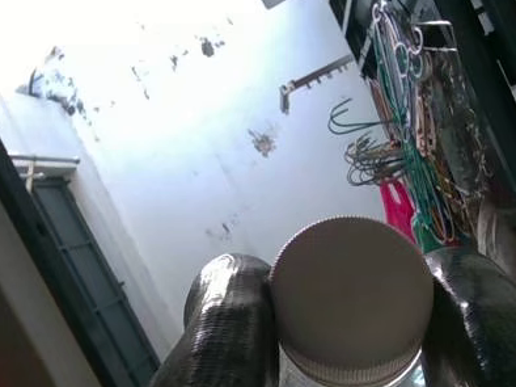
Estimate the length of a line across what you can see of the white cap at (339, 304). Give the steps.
Real span: about 2.6 cm
Edge pixels: (274, 304), (431, 304)
Span in the image = 431 - 274 = 157 px
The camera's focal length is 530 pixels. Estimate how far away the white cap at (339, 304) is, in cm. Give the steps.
Distance from the camera = focal length * real span / span in the image = 530 * 2.6 / 157 = 8.8 cm
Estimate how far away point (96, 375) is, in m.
0.94
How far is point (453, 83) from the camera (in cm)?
106.1
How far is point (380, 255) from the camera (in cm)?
9.0
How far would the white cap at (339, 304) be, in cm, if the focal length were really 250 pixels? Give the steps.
Distance from the camera = focal length * real span / span in the image = 250 * 2.6 / 157 = 4.1 cm
